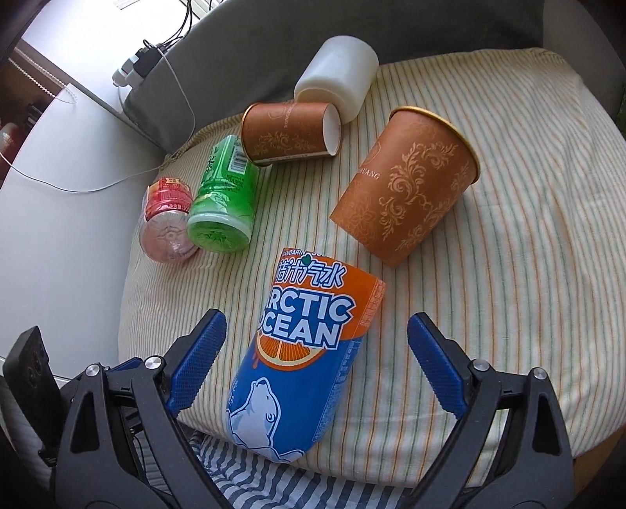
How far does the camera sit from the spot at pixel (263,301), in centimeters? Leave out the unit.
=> 20.2
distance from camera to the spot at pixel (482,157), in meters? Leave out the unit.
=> 0.150
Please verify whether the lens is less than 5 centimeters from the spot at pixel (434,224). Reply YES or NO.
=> NO
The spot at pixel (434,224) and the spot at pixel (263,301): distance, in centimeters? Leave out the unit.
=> 14.8
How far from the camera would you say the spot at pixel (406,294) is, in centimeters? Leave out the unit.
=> 14.8
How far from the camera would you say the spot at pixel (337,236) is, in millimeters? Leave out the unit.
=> 191
